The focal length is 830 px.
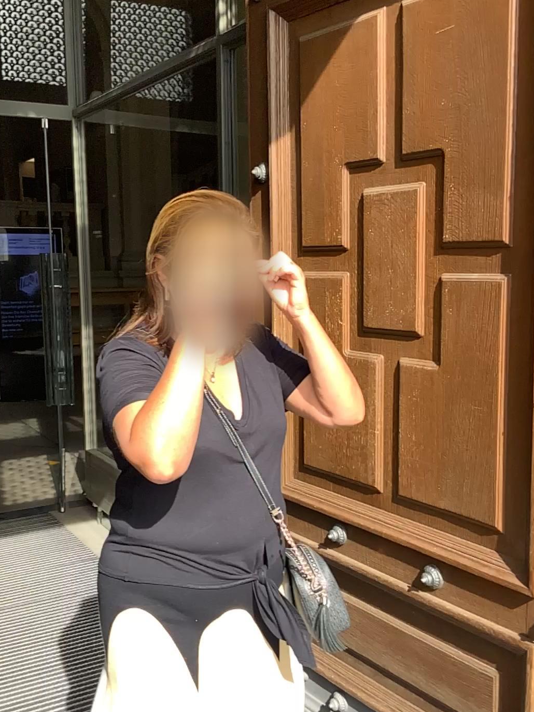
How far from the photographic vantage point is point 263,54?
2508mm

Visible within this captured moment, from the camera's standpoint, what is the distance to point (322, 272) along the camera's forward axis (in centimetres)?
237

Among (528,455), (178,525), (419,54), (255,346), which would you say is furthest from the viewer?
(419,54)

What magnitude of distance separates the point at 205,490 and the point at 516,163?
3.12 feet

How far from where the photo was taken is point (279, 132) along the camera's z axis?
2.46m

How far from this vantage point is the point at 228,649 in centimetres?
152

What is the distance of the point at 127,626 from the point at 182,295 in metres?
0.61

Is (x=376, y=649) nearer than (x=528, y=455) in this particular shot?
No

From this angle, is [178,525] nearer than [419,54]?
Yes

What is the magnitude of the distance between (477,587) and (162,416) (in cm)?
103

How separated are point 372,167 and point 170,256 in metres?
0.91

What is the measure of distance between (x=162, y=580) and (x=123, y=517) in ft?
0.46

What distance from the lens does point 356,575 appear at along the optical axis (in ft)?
7.68

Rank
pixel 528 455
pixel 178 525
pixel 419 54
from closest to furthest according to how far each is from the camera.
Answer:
1. pixel 178 525
2. pixel 528 455
3. pixel 419 54

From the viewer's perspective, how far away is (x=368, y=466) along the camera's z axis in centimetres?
227

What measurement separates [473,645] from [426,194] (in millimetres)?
1099

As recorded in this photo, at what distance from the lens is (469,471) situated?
195cm

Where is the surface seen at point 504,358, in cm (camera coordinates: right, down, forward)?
(53, 0, 183)

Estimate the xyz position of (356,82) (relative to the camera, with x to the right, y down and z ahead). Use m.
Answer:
(0.23, -0.71, 2.16)

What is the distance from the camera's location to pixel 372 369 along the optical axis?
2203mm

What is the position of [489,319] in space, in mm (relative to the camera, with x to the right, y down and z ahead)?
(501, -83, 1860)

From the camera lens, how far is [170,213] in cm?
147

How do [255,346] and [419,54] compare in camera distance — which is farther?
[419,54]
